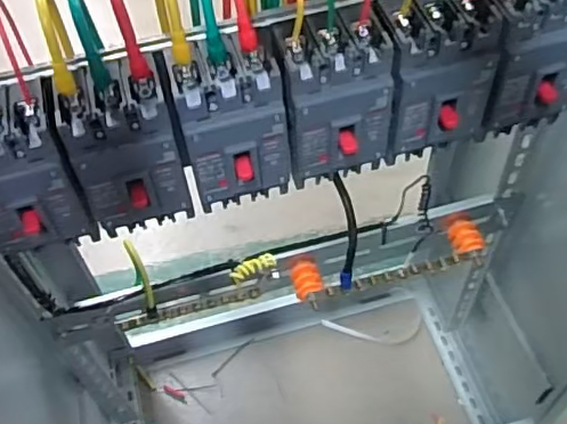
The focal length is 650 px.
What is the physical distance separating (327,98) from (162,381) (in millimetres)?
770

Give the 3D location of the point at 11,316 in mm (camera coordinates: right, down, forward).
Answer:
(-287, 110, 672)

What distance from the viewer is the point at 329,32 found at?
47.7 centimetres

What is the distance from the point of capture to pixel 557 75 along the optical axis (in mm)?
515

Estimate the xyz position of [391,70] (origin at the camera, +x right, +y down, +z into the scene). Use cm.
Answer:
(7.8, -10.2, 48.0)

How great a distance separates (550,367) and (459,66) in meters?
0.501

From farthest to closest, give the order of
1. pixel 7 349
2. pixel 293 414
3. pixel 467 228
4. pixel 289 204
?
pixel 289 204 → pixel 293 414 → pixel 467 228 → pixel 7 349

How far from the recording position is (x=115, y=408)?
3.078 feet

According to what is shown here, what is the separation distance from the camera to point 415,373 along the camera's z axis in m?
1.099

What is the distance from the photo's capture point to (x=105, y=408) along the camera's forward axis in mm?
924

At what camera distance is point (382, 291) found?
3.933ft

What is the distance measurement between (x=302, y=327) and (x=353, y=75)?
756 mm

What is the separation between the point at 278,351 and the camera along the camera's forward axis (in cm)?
112.7

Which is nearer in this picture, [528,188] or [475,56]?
[475,56]

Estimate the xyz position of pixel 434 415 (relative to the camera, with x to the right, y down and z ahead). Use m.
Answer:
(0.246, 0.333, 1.052)

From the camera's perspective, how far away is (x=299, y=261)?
758mm

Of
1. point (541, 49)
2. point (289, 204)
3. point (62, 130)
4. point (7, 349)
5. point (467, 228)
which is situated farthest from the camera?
point (289, 204)

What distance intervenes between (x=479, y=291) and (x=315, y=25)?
59.8 centimetres

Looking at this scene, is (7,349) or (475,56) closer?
(475,56)

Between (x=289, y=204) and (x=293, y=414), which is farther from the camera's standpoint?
(x=289, y=204)

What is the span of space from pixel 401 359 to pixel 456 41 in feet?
2.421

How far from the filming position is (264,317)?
1193mm

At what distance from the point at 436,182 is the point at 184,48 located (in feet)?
2.020
